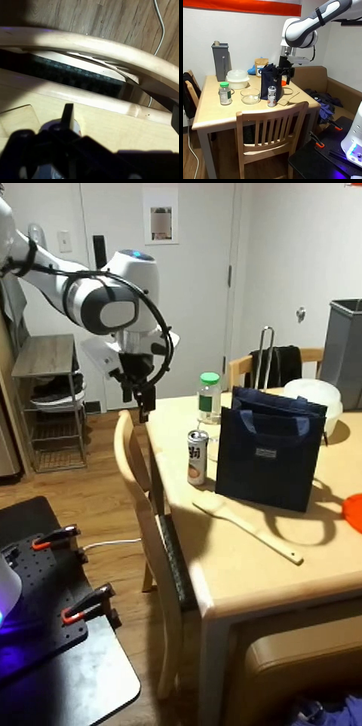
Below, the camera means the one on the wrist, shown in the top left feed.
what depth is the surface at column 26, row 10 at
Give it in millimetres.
1035 mm
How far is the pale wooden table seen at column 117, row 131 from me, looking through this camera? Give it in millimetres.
443 mm
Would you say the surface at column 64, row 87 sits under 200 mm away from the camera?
No
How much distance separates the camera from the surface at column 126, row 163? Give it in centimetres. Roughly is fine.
8 cm
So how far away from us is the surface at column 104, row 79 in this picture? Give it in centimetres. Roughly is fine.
75 cm
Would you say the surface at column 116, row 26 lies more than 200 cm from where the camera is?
No
